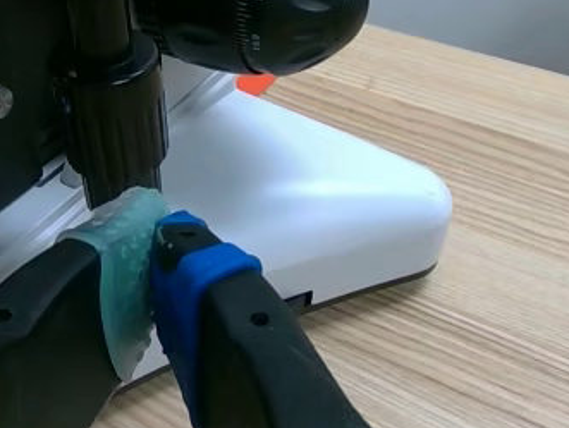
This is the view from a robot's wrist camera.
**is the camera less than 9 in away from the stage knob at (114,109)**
Yes.

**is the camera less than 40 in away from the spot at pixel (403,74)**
Yes.

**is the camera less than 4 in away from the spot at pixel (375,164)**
No.

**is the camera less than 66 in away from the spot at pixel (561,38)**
Yes.

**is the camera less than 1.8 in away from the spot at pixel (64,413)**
No.

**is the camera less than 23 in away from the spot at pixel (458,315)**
Yes.

